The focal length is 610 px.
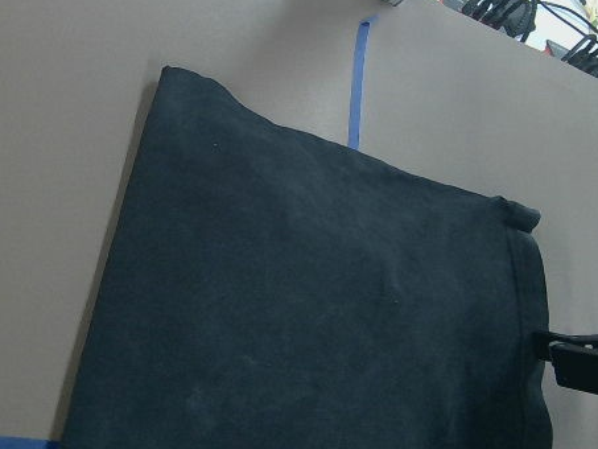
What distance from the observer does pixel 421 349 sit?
1.505ft

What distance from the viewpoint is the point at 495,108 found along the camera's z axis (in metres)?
0.57

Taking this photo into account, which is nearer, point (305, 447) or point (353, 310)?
point (305, 447)

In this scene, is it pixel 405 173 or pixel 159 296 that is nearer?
pixel 159 296

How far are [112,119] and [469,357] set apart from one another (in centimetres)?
31.4

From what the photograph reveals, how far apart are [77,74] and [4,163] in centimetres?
7.4

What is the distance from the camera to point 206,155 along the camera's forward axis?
15.69 inches

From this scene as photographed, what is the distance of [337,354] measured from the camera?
42.2 cm

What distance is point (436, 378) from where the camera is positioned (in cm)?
46.1

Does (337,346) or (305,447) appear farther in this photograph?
(337,346)

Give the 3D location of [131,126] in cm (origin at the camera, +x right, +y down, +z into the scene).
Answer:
(-10.8, -6.3, 38.8)

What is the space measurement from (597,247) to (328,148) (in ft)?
1.00

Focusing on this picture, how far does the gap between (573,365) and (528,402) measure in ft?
0.18

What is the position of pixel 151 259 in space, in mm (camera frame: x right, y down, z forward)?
(-90, 21, 368)

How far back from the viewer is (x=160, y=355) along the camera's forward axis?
358mm

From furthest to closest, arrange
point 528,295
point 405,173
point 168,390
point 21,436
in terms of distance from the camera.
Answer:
point 528,295 > point 405,173 > point 168,390 > point 21,436

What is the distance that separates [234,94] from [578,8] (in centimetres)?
64.1

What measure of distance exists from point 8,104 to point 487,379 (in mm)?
392

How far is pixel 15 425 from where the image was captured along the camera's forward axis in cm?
31.8

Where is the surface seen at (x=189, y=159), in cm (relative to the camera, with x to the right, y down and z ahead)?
(-7.1, -4.2, 39.2)

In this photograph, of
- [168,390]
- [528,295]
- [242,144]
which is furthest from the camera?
[528,295]

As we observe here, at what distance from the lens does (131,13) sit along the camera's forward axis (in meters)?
0.40

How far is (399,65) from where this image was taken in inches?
20.56
